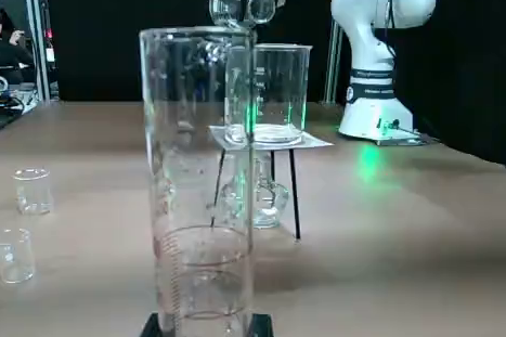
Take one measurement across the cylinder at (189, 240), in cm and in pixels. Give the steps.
True size ~ 2.9 cm
Endpoints: (153, 240), (250, 240)
Apparent size = 250 - 153 = 97 px
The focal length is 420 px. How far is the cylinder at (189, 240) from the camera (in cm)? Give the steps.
Depth = focal length * true size / apparent size = 420 * 2.9 / 97 = 12.6 cm
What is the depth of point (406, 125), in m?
1.133
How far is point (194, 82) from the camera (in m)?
0.110
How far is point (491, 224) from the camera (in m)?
0.634
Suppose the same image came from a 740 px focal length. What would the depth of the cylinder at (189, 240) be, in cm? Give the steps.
Depth = focal length * true size / apparent size = 740 * 2.9 / 97 = 22.1 cm
